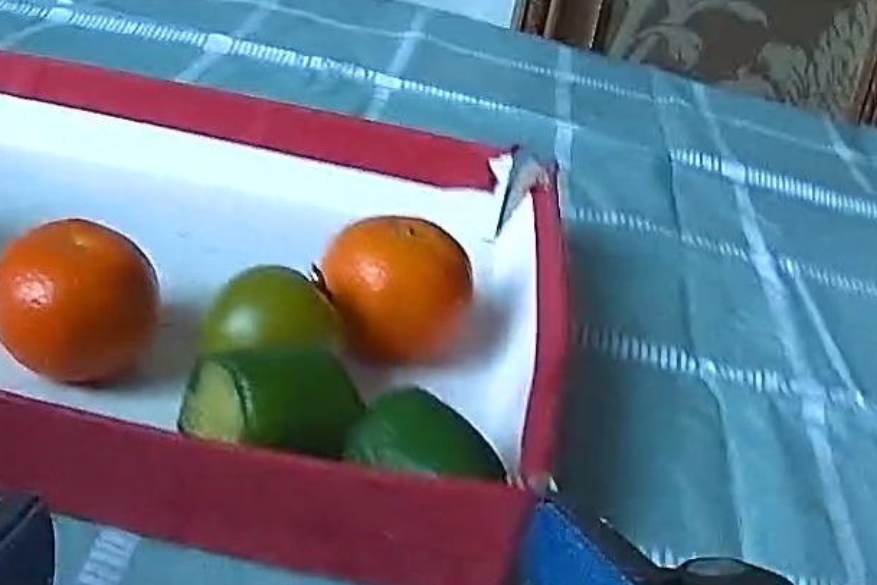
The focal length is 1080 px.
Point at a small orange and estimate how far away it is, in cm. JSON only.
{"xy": [75, 293], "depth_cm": 26.2}
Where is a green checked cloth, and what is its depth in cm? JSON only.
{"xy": [860, 365], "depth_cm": 35.0}
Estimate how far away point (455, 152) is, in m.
0.378
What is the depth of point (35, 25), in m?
0.548
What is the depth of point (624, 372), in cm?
32.3
